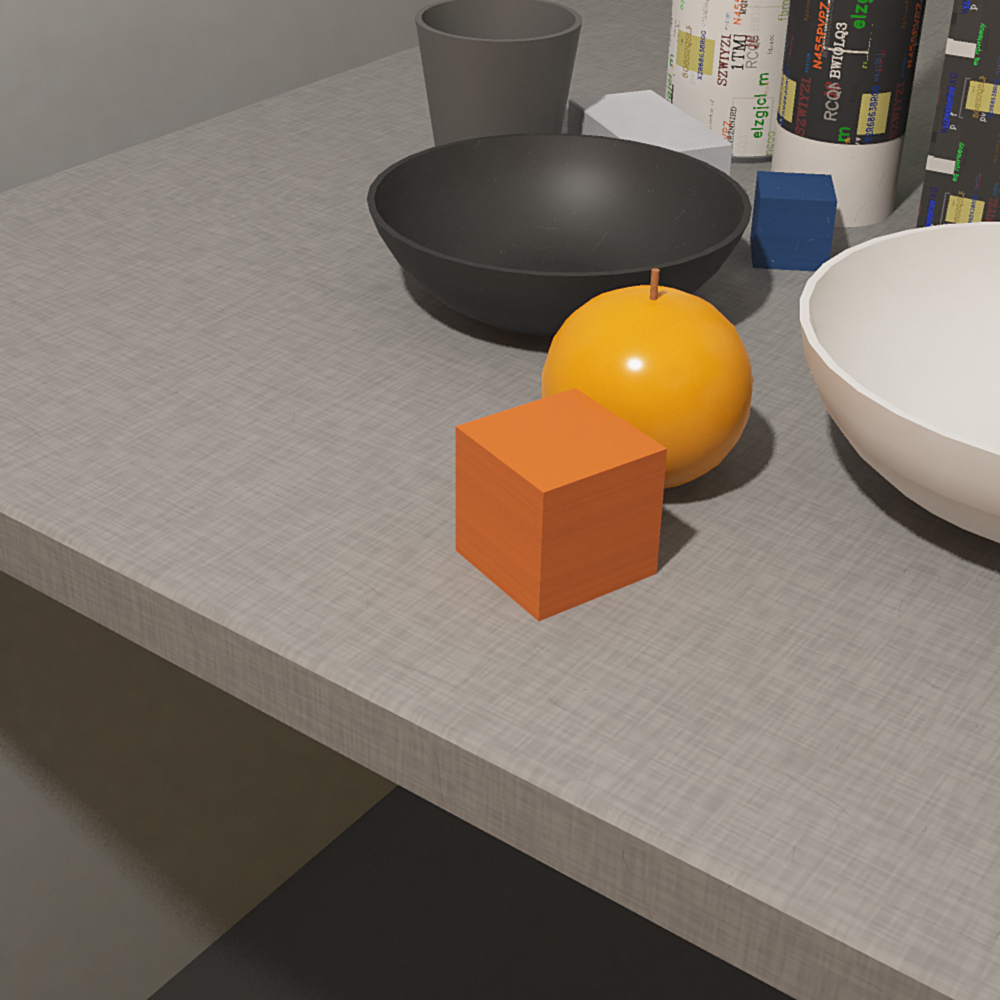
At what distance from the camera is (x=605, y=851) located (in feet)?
1.336

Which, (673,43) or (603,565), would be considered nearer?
(603,565)

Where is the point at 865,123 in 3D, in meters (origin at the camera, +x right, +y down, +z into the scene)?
(0.165, -0.170, 0.710)

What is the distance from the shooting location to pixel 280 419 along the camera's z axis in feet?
1.878

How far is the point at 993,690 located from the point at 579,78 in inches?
22.55

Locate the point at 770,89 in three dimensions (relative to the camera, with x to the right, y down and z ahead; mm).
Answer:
(135, -205, 785)

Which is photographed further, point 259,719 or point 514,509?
point 259,719

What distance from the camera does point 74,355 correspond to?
613mm

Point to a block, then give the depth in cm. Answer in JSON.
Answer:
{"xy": [558, 501], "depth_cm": 45.2}

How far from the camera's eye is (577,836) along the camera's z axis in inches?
16.20

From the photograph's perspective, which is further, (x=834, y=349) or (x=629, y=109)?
(x=629, y=109)

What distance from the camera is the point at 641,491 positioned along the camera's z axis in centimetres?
47.1

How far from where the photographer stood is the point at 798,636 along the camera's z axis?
0.467 metres

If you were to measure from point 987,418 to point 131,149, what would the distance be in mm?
463

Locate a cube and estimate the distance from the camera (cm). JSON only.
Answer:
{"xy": [792, 220], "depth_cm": 68.1}

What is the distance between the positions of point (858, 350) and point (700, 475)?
8.7cm

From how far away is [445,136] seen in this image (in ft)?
2.440

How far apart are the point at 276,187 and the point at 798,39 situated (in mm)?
257

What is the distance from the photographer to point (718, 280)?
0.683m
